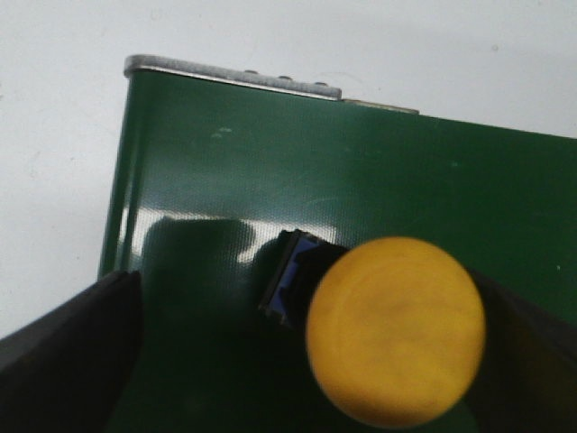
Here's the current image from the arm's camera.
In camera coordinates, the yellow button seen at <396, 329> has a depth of 93 millimetres.
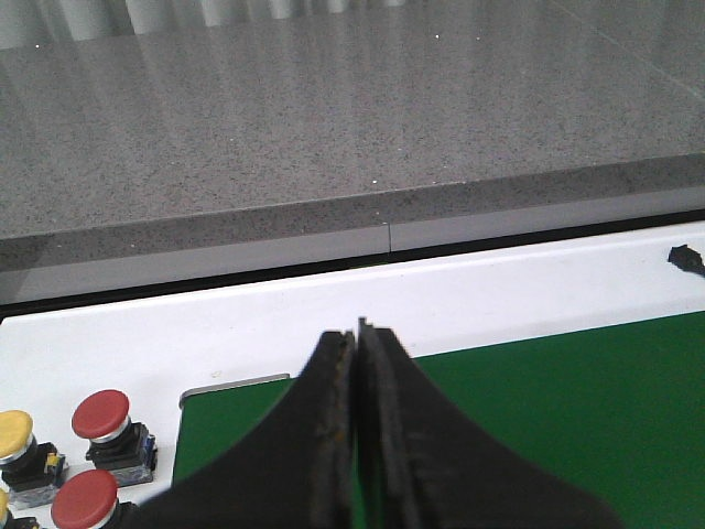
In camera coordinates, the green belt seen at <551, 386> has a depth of 366 millimetres.
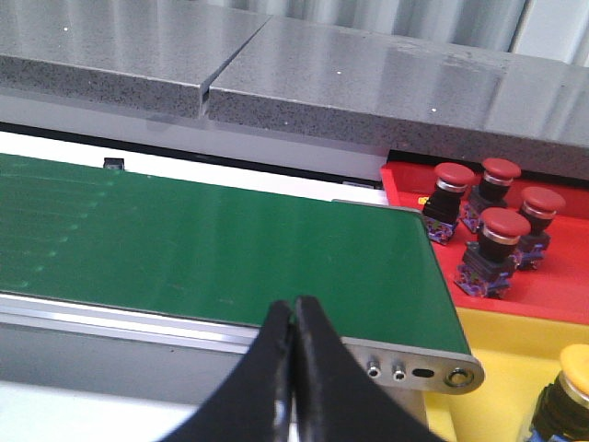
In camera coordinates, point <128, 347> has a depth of 252 millimetres.
